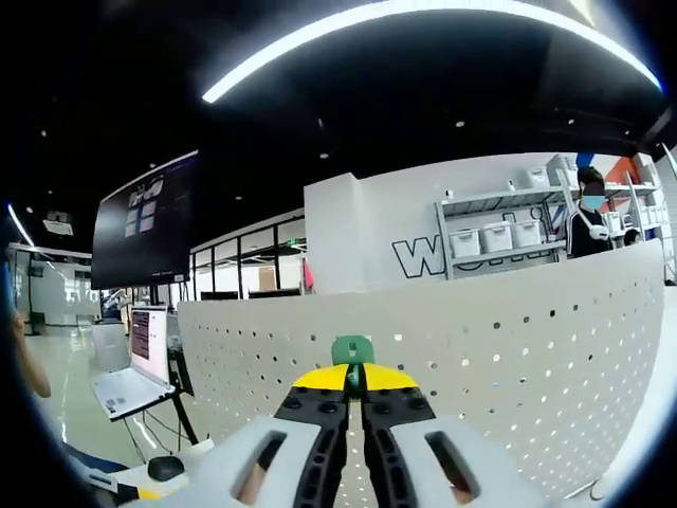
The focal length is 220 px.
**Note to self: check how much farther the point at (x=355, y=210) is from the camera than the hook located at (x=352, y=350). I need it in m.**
2.6 metres

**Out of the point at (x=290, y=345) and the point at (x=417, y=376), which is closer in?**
the point at (x=417, y=376)

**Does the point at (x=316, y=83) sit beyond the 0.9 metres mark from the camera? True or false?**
true

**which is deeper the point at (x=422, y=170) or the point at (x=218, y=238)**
the point at (x=218, y=238)

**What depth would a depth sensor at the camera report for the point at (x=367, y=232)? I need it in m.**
2.8 metres

